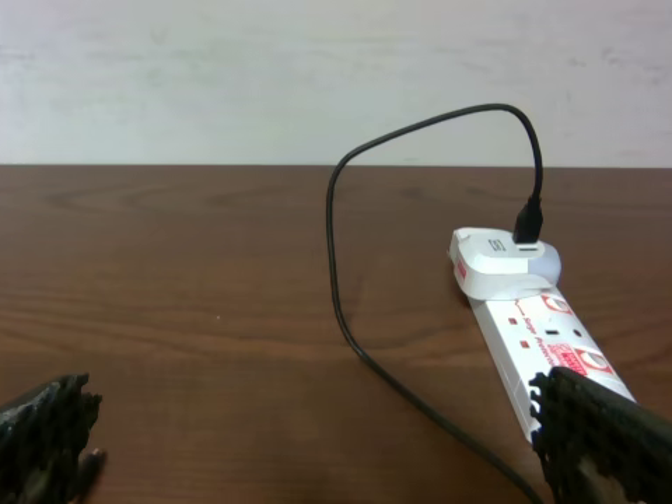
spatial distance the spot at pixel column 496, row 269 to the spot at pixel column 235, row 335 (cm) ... 19.4
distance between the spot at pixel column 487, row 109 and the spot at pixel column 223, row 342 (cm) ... 42.0
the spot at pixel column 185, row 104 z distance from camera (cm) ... 55.8
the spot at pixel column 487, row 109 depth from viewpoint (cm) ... 55.5
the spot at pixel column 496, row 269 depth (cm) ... 33.0
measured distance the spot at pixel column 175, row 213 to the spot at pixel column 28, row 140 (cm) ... 26.8
